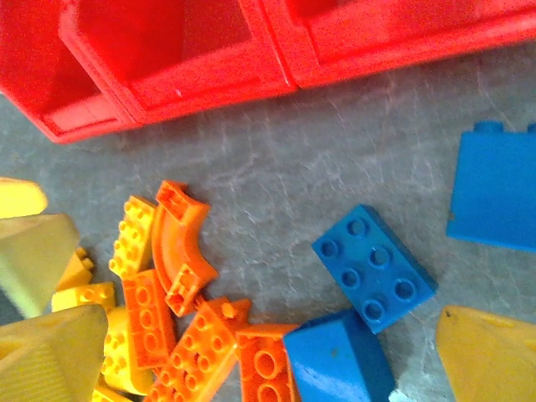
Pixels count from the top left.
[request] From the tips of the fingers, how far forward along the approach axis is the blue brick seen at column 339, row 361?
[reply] 23 millimetres.
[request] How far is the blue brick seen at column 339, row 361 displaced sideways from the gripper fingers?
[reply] Right 28 millimetres.
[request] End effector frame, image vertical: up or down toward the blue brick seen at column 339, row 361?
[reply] Down.
